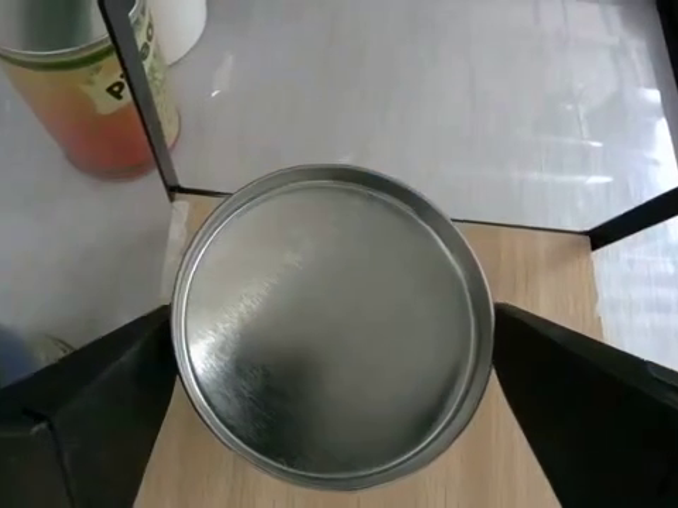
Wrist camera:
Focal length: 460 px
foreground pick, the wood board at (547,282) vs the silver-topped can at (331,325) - The silver-topped can.
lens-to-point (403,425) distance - 10 centimetres.
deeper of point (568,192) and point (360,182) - Point (568,192).
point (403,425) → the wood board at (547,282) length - 15 centimetres.
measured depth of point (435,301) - 10 centimetres.
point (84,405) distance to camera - 6 centimetres.
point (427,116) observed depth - 29 centimetres.
